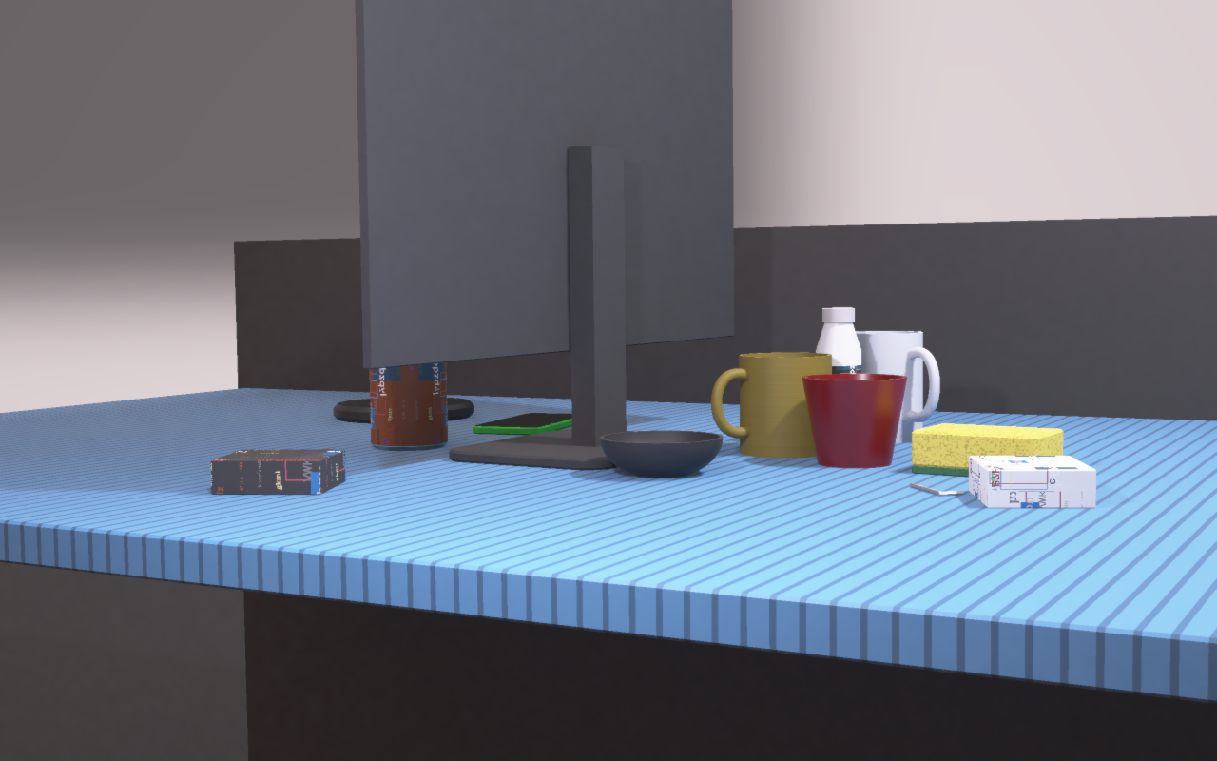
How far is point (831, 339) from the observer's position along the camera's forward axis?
1448 millimetres

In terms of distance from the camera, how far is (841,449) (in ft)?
4.30

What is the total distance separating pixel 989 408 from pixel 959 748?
40.5 cm

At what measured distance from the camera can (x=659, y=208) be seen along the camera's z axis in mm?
1549

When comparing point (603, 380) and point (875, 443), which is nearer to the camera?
point (875, 443)

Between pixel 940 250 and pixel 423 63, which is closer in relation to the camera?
pixel 423 63

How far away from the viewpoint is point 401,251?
1.21 meters

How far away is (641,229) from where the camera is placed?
4.987 feet

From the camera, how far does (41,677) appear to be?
320.2 centimetres

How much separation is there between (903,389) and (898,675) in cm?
65.7

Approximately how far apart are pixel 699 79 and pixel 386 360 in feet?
1.90

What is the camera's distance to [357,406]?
1.77 metres

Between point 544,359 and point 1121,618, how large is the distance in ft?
4.56

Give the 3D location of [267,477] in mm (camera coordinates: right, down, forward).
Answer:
(-261, 74, 1193)

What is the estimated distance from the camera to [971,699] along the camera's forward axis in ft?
6.00

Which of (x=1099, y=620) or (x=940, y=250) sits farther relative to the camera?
(x=940, y=250)

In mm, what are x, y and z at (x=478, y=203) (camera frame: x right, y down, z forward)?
(-107, -147, 1290)
